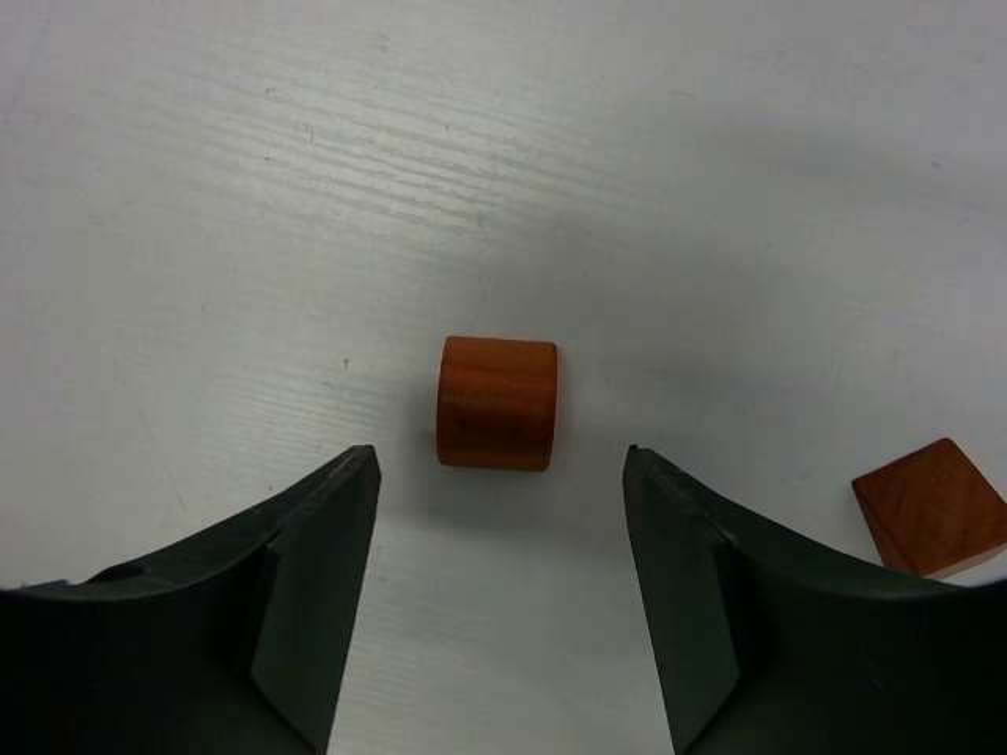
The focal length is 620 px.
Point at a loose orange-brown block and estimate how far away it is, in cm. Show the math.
Position in the image: (497, 403)
Edges: (492, 467), (501, 338)
Size in pixels = √((501 - 492)² + (467 - 338)²) = 129 px
Physical size ≈ 3.4 cm
Depth = focal length · physical size / size in pixels = 620 · 3.4 / 129 = 16.3 cm
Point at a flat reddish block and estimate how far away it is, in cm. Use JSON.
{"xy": [932, 505], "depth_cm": 16.3}
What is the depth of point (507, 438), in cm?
15.8
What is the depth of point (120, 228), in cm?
16.3
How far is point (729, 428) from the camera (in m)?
0.171
